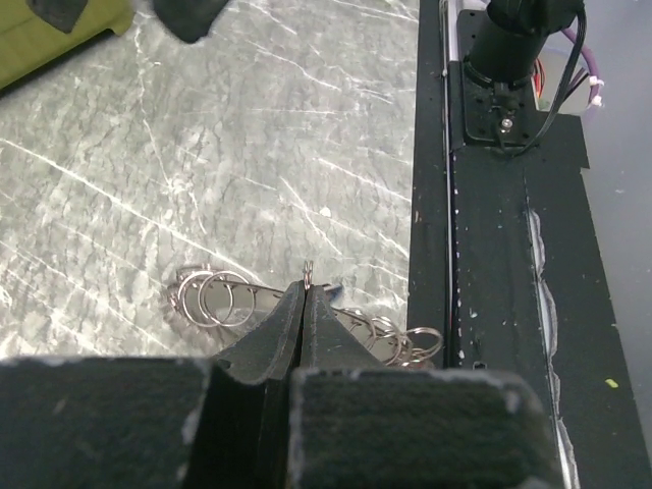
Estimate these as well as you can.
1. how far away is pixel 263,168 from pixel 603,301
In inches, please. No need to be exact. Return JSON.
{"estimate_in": 12}
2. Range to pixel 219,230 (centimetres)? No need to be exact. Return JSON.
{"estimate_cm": 33}
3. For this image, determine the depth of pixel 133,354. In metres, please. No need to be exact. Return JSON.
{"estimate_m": 0.28}
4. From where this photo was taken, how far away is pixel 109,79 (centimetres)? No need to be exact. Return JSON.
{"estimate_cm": 42}
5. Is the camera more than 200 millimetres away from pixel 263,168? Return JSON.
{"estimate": true}
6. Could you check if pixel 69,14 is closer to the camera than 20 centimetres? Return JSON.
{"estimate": true}
